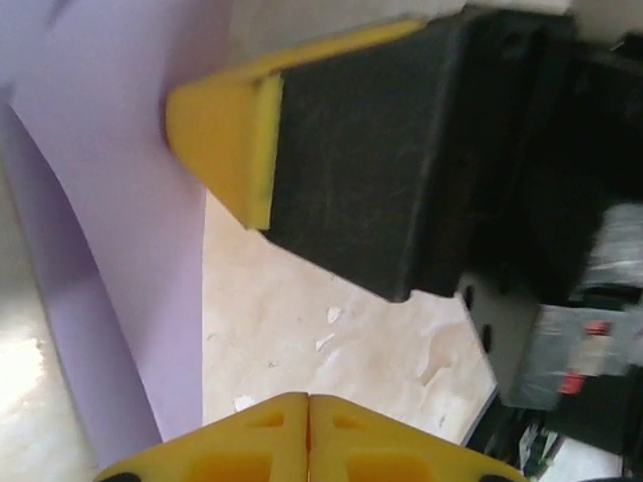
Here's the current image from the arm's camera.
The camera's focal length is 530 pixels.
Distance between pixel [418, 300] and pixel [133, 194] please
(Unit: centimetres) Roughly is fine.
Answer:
15 cm
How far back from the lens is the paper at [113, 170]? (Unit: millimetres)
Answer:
121 mm
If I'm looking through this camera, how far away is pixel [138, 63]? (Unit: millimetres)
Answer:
121 mm
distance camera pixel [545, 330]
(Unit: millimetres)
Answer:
93 mm
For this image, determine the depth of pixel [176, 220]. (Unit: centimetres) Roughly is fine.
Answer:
14 cm
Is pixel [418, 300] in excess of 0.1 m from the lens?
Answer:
yep
